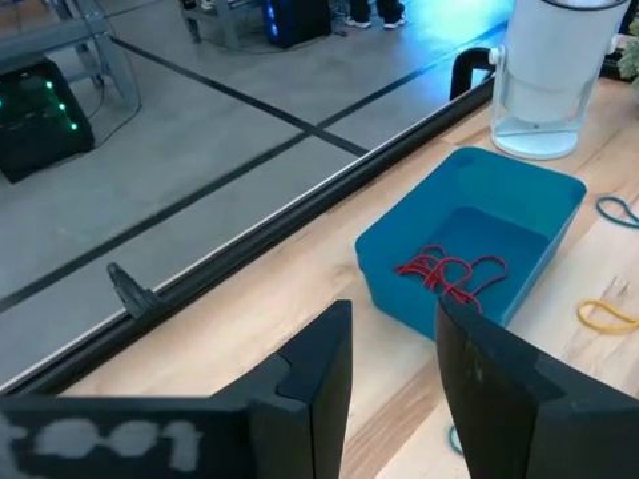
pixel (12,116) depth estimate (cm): 227.9
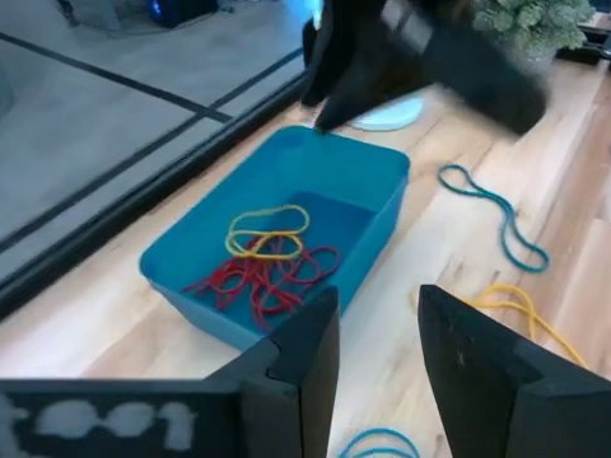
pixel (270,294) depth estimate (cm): 32.2
